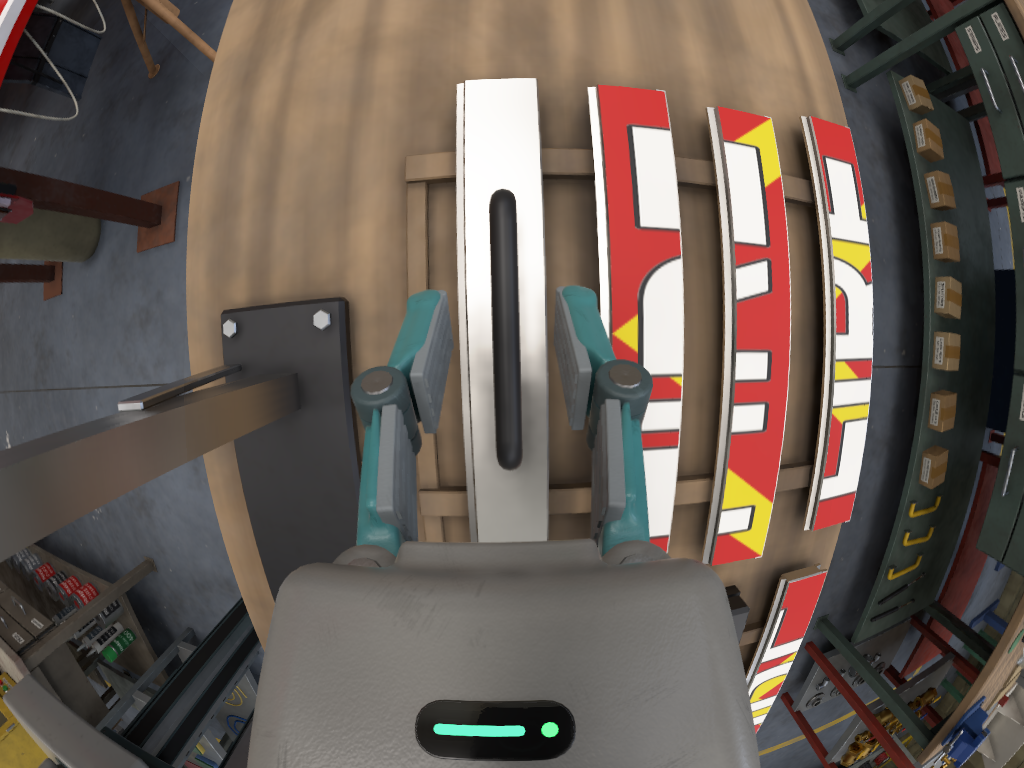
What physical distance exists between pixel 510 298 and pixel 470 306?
0.122 ft

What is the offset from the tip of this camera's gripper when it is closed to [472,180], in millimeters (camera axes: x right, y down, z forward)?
(-17, -88, 57)

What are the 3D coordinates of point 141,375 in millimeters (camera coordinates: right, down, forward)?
(-1348, -31, 1096)

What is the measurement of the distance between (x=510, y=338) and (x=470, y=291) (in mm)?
43

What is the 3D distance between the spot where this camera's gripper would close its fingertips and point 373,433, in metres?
0.06

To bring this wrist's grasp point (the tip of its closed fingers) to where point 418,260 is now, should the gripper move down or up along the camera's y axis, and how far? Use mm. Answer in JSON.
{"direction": "up", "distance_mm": 53}

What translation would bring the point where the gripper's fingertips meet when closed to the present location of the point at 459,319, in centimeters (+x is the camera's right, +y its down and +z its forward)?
(-2.3, -1.8, 7.2)

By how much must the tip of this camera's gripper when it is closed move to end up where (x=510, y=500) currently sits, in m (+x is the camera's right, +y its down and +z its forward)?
(0.002, 0.076, 0.082)

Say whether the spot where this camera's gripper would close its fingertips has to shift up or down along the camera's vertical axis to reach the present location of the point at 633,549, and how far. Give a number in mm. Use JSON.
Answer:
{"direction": "down", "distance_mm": 44}

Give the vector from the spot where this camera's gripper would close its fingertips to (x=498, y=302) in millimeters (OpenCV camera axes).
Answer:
(-2, -20, 35)

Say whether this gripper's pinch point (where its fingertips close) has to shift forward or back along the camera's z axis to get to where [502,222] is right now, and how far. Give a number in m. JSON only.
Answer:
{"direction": "forward", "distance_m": 0.030}

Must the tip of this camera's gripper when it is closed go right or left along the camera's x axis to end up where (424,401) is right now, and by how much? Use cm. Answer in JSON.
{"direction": "left", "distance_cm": 2.1}

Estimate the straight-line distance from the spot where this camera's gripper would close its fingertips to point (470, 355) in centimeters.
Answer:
7.2

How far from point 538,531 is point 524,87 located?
0.795ft

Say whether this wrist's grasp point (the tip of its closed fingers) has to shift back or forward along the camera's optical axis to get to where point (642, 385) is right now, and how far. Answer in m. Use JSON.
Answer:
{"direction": "back", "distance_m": 0.036}

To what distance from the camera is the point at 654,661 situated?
0.141ft

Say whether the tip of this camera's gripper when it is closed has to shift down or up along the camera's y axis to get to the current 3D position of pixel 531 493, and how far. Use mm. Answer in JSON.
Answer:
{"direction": "down", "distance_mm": 72}

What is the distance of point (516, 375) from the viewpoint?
17.7 cm

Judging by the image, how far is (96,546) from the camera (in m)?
1.23

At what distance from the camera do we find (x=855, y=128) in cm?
95.5
